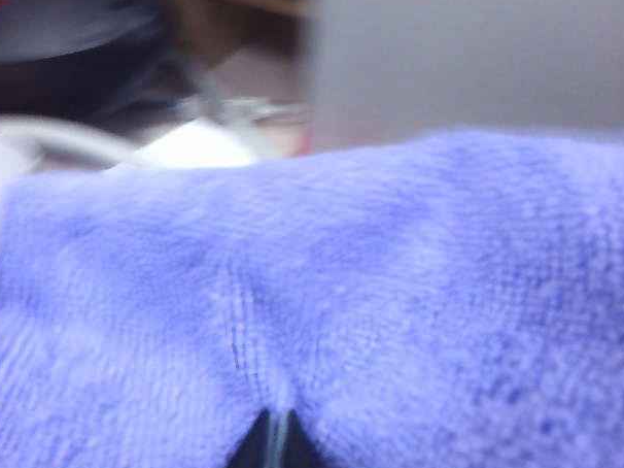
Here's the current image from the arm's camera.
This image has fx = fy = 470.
From the camera's point of view, is the point at (152,22) or the point at (171,257) farther away?
Answer: Of the point at (171,257) and the point at (152,22), the more distant from the viewpoint is the point at (152,22).
is the camera less than 0.2 metres away from the point at (216,293)
Reply YES or NO.
Answer: YES
How far does the point at (588,155) lie from the point of view of this shot? No need to be exact.
Answer: The camera sees the point at (588,155) at a depth of 0.09 metres.
Depth estimate for the point at (167,225), please. No need to be exact.
Answer: In camera coordinates, the point at (167,225) has a depth of 0.11 metres.
depth of the point at (283,389)
No need to be exact.
Answer: The distance between the lens and the point at (283,389) is 0.10 metres.
Where along the depth axis is the point at (393,249), counting from the camera? No need to be exact.
Answer: The point at (393,249) sits 0.10 metres from the camera.
How far is the point at (216,293) away from the point at (588,155)? No need to be exact.
Answer: Measured in 3D, the distance from the point at (216,293) to the point at (588,155) is 0.08 metres.
